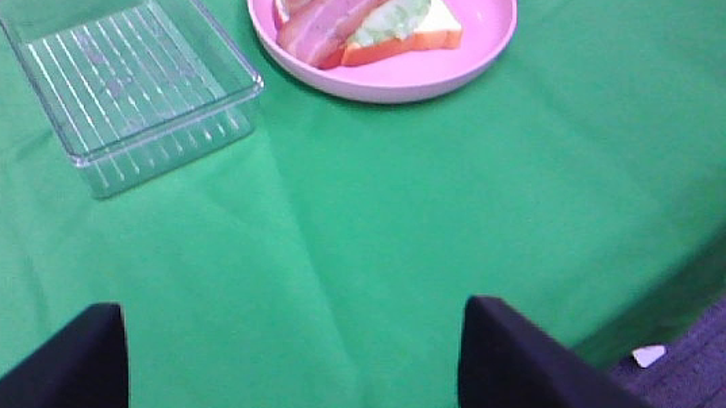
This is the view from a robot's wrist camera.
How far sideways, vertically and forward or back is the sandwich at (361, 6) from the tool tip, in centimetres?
6.1 cm right, then 0.9 cm up, then 42.4 cm forward.
